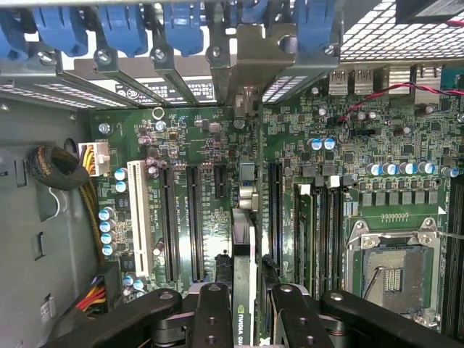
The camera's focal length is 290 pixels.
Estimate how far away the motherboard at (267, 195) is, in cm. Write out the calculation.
Real size ≈ 27.6 cm
Endpoints: (96, 179), (448, 213)
Apparent size = √((448 − 96)² + (213 − 179)²) = 354 px
Depth = focal length × real size ÷ apparent size = 290 × 27.6 ÷ 354 = 22.6 cm
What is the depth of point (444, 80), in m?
0.205
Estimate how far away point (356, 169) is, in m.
0.218
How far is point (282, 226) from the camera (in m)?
0.221
